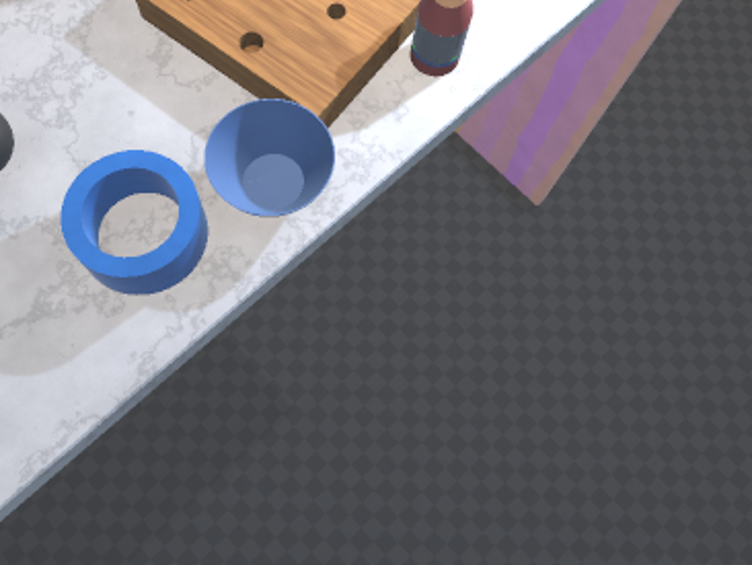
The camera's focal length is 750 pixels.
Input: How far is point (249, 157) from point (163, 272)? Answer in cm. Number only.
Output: 13.3
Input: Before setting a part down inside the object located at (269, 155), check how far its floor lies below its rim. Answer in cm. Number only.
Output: 4.8
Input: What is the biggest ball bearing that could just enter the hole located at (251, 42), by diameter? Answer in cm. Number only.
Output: 2.2
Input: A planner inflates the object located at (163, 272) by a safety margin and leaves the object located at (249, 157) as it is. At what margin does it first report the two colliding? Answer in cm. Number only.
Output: 1.2
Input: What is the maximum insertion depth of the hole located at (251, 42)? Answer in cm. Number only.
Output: 2.0
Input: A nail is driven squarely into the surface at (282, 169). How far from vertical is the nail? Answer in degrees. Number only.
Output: 1
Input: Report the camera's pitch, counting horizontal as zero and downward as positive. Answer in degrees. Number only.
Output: 72
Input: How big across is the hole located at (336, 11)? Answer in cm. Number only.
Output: 1.7
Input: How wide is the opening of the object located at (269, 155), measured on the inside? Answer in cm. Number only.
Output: 10.2
